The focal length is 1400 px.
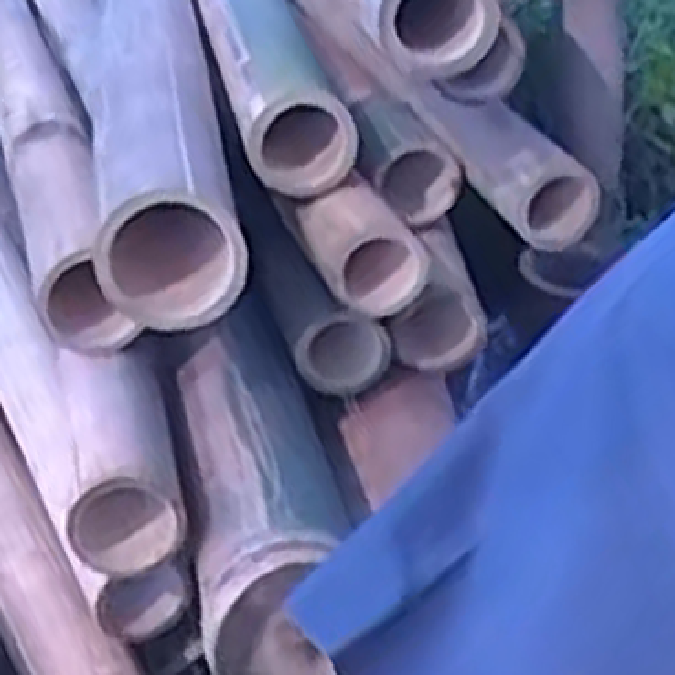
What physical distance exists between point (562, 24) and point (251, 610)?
639 mm

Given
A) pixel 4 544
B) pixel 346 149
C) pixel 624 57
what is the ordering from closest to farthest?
pixel 346 149 → pixel 4 544 → pixel 624 57

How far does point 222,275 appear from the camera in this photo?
64.3 cm

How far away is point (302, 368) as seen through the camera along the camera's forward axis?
75.0 cm

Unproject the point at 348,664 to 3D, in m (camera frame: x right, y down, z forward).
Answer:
(0.004, 0.128, 0.558)

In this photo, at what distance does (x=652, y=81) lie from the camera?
3.802ft

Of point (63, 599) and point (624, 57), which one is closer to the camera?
point (63, 599)

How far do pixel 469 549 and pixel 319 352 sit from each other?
0.710 ft

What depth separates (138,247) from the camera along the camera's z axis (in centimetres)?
62.0

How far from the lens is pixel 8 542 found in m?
0.834

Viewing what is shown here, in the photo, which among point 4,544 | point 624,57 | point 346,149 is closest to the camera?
point 346,149

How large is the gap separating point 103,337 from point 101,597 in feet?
0.441

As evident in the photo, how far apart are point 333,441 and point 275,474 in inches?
4.65

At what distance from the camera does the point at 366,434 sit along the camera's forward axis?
29.80 inches

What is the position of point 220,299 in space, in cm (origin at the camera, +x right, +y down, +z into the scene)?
(-5.3, -1.7, 63.1)

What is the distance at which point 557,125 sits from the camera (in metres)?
1.133

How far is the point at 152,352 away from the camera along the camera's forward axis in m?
0.721

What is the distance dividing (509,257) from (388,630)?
523 millimetres

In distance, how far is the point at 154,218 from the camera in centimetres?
62.1

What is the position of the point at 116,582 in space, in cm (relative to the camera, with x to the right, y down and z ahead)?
(-10.3, 11.4, 65.3)

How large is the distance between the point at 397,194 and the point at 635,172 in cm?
42.4

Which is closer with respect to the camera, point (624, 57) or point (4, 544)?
point (4, 544)
